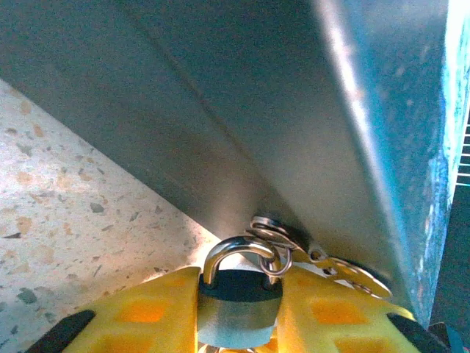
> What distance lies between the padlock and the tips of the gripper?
0.7 in away.
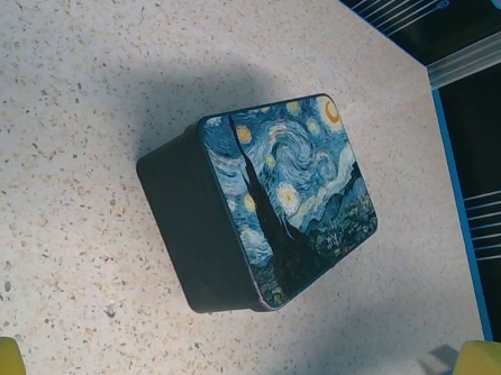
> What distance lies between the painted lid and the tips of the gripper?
9.0 in away.
